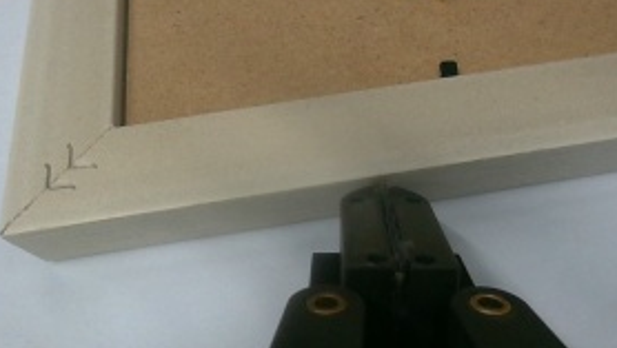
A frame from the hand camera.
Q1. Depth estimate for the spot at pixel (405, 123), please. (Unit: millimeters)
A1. 103 millimetres

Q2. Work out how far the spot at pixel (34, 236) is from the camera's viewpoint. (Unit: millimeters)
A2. 115 millimetres

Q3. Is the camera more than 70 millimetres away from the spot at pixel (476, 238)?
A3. yes

